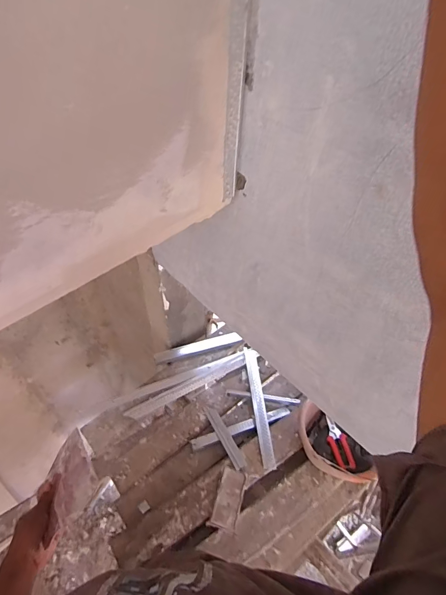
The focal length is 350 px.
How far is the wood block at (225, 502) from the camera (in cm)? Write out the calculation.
Opposite edges: (236, 470), (220, 529)
Actual size ≈ 17.1 cm
Size in pixels = √((236 - 220)² + (529 - 470)²) = 61 px
Distance from the camera = focal length × actual size / size in pixels = 350 × 17.1 / 61 = 98.1 cm
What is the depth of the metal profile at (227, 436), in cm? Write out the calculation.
Opposite edges: (206, 407), (243, 470)
Actual size ≈ 23.2 cm
Size in pixels = √((243 - 206)² + (470 - 407)²) = 73 px
Distance from the camera = focal length × actual size / size in pixels = 350 × 23.2 / 73 = 111.2 cm
